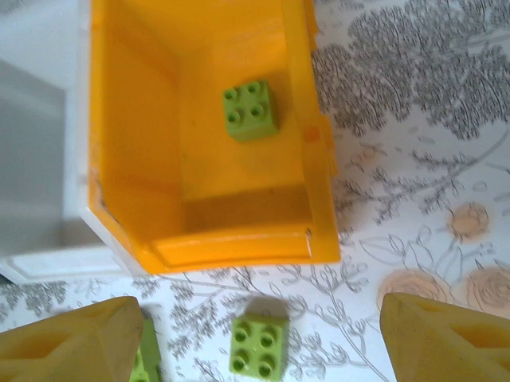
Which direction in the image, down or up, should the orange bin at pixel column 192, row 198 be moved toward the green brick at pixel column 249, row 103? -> Up
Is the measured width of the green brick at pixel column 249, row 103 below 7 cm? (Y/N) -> Y
